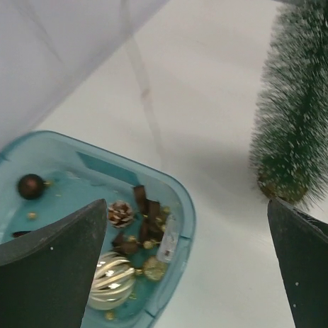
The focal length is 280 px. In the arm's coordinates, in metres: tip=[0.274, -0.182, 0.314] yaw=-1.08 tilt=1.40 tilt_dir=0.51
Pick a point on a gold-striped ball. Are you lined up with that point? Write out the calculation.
Gold-striped ball: pixel (110, 280)
Going straight down, the gripper lands at: (216, 283)
Error right in the image ≈ -0.138 m
Error up in the image ≈ -0.002 m
Image right, in the arm's axes = (cos(yaw), sin(yaw)) = (cos(-1.08), sin(-1.08)) = (0.471, -0.882)
Image up, in the arm's axes = (-sin(yaw), cos(yaw)) = (0.882, 0.471)
Move = error right × image right + error up × image up = -0.138 × (0.471, -0.882) + (-0.002) × (0.882, 0.471) = (-0.067, 0.121) m
New position = tip + move = (0.274, -0.182) + (-0.067, 0.121) = (0.207, -0.061) m
Distance to move = √((-0.067)² + 0.121²) = 0.138 m
Lined up (within 0.02 m)? 0.138 ≥ 0.02, so no
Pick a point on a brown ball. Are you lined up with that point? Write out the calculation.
Brown ball: pixel (30, 185)
Going straight down, the gripper lands at: (216, 283)
Error right in the image ≈ -0.316 m
Error up in the image ≈ 0.161 m
Image right, in the arm's axes = (cos(yaw), sin(yaw)) = (cos(-1.08), sin(-1.08)) = (0.471, -0.882)
Image up, in the arm's axes = (-sin(yaw), cos(yaw)) = (0.882, 0.471)
Move = error right × image right + error up × image up = -0.316 × (0.471, -0.882) + 0.161 × (0.882, 0.471) = (-0.007, 0.355) m
New position = tip + move = (0.274, -0.182) + (-0.007, 0.355) = (0.267, 0.173) m
Distance to move = √((-0.007)² + 0.355²) = 0.355 m
Lined up (within 0.02 m)? 0.355 ≥ 0.02, so no
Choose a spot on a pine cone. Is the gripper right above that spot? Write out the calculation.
Pine cone: pixel (120, 211)
Going straight down, the gripper lands at: (216, 283)
Error right in the image ≈ -0.147 m
Error up in the image ≈ 0.107 m
Image right, in the arm's axes = (cos(yaw), sin(yaw)) = (cos(-1.08), sin(-1.08)) = (0.471, -0.882)
Image up, in the arm's axes = (-sin(yaw), cos(yaw)) = (0.882, 0.471)
Move = error right × image right + error up × image up = -0.147 × (0.471, -0.882) + 0.107 × (0.882, 0.471) = (0.025, 0.180) m
New position = tip + move = (0.274, -0.182) + (0.025, 0.180) = (0.299, -0.002) m
Distance to move = √(0.025² + 0.180²) = 0.182 m
Lined up (within 0.02 m)? 0.182 ≥ 0.02, so no
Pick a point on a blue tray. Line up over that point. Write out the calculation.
Blue tray: pixel (67, 138)
Going straight down, the gripper lands at: (216, 283)
Error right in the image ≈ -0.235 m
Error up in the image ≈ 0.222 m
Image right, in the arm's axes = (cos(yaw), sin(yaw)) = (cos(-1.08), sin(-1.08)) = (0.471, -0.882)
Image up, in the arm's axes = (-sin(yaw), cos(yaw)) = (0.882, 0.471)
Move = error right × image right + error up × image up = -0.235 × (0.471, -0.882) + 0.222 × (0.882, 0.471) = (0.085, 0.312) m
New position = tip + move = (0.274, -0.182) + (0.085, 0.312) = (0.359, 0.130) m
Distance to move = √(0.085² + 0.312²) = 0.323 m
Already lined up (within 0.02 m)? 0.323 ≥ 0.02, so no
